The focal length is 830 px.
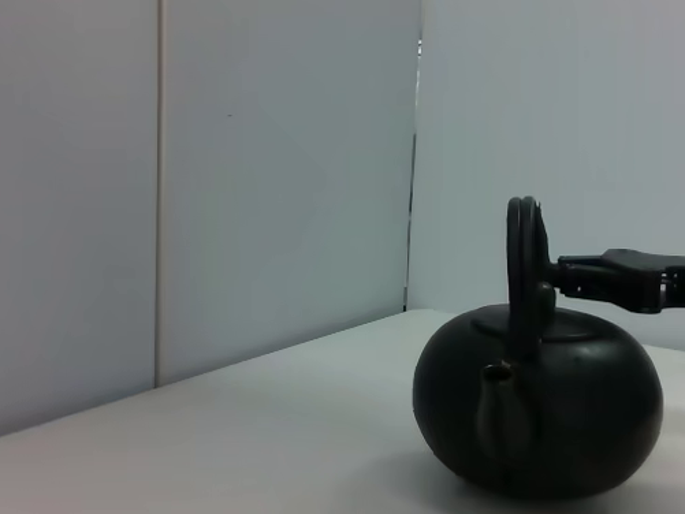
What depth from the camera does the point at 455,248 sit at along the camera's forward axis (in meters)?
0.941

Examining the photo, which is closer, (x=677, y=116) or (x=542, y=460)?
(x=542, y=460)

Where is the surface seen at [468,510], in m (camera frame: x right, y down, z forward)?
(0.067, 0.135, 0.444)

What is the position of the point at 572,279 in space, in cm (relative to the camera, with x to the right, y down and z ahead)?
(12.6, 1.2, 46.0)

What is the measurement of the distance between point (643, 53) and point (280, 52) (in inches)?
14.14

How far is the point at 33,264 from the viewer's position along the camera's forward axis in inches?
20.88

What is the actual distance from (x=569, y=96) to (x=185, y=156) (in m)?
0.425

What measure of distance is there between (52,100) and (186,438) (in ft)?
0.756

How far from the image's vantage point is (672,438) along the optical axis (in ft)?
1.861

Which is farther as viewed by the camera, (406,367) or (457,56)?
(457,56)

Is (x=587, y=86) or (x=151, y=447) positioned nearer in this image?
(x=151, y=447)

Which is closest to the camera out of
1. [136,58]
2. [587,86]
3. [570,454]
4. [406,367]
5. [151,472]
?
[570,454]

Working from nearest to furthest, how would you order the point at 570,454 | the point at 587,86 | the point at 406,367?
the point at 570,454
the point at 406,367
the point at 587,86

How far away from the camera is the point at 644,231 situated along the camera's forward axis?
0.836 metres

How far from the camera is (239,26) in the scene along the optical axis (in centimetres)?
66.5

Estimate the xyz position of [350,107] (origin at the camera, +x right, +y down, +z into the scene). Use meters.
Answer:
(0.008, -0.147, 0.817)

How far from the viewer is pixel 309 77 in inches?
29.64

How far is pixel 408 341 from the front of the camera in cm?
81.7

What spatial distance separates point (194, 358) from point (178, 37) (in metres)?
0.250

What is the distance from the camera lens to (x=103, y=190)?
569 millimetres

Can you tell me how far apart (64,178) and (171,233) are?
10.7 centimetres

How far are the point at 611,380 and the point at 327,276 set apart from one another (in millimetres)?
444

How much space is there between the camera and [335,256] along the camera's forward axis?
32.67 inches
